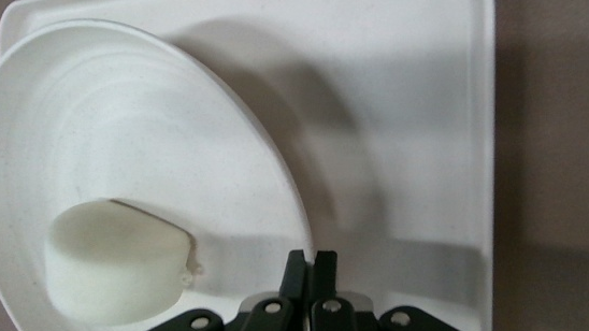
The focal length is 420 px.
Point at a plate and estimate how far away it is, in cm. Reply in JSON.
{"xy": [133, 142], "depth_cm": 19.2}
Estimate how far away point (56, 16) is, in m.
0.248
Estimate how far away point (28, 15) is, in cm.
25.7
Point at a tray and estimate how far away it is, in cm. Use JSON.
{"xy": [401, 77], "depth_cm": 15.4}
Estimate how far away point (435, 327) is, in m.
0.105
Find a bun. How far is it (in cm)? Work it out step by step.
Pixel: (117, 277)
Opposite edges: (118, 202), (118, 325)
Apparent span = 325 - 202 = 123 px
True span ~ 5.3 cm
Distance = focal length * true span / apparent span = 420 * 5.3 / 123 = 18.1 cm
